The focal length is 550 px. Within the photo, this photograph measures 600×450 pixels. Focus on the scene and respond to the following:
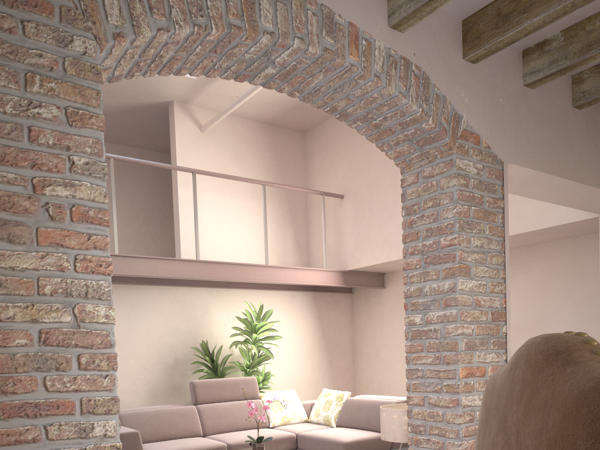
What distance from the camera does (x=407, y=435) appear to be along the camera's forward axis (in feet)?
10.4

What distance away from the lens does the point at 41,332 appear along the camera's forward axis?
1.73m

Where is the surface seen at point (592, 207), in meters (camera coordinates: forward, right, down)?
(4.41, 2.26, -0.13)

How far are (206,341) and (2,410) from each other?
17.1ft

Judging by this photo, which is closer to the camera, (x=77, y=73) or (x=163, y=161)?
(x=77, y=73)

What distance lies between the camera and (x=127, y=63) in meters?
2.34

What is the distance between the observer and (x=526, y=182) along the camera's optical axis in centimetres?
370

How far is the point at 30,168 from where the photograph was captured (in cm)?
184

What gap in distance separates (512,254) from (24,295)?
5.38 metres

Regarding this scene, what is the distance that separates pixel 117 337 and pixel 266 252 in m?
1.94

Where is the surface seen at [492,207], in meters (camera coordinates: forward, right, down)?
(3.18, 1.06, -0.09)

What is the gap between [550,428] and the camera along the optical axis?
2.04 feet

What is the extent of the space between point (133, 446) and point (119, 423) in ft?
9.69

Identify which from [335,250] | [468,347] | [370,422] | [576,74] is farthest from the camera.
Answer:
[335,250]

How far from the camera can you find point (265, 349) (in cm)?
635

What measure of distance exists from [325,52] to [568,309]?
13.5 feet

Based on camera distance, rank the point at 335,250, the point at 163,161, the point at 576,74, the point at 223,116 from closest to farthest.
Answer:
1. the point at 576,74
2. the point at 223,116
3. the point at 335,250
4. the point at 163,161

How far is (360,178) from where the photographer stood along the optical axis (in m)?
7.28

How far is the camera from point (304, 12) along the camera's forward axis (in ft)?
8.59

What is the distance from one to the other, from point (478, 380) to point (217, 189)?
509 centimetres

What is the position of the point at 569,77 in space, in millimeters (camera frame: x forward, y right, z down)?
(3826, 1698, -897)

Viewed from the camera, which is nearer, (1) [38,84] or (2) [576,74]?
(1) [38,84]

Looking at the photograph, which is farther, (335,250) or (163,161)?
(163,161)
